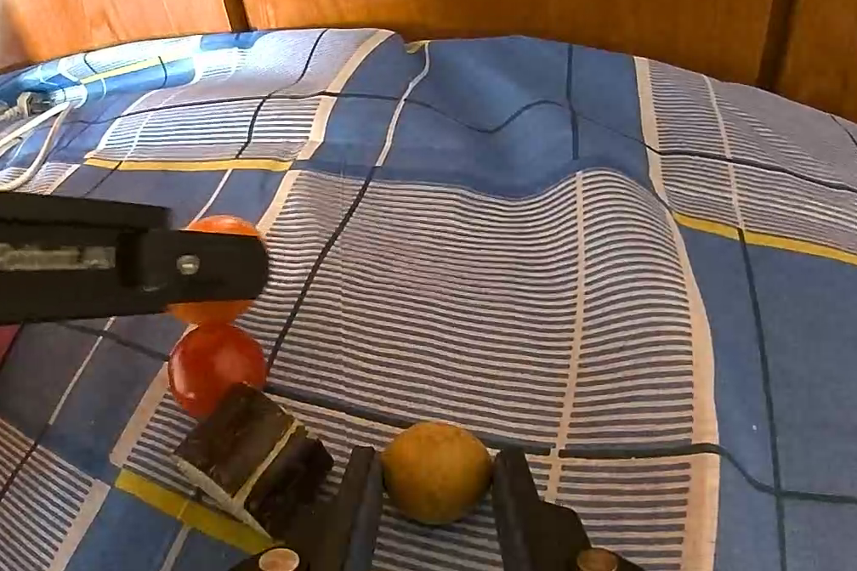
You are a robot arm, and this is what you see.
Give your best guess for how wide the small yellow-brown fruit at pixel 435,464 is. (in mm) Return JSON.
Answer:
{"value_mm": 25}
